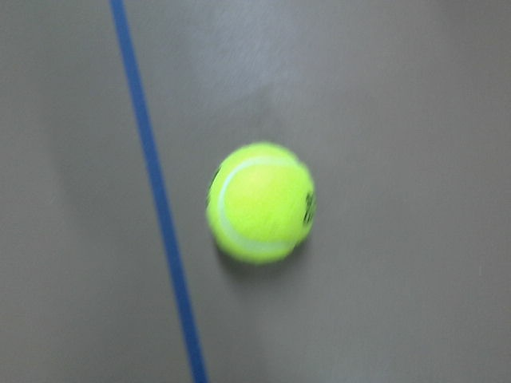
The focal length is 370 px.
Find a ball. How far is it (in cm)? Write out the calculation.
Position in the image: (261, 197)
Edges: (208, 192), (314, 213)
Size in the image = √((314 − 208)² + (213 − 192)²) = 108 px
True size ≈ 6.4 cm
Depth = focal length × true size ÷ size in the image = 370 × 6.4 ÷ 108 = 21.9 cm
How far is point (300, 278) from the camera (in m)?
0.239
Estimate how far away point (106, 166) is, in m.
0.254
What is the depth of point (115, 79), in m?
0.268
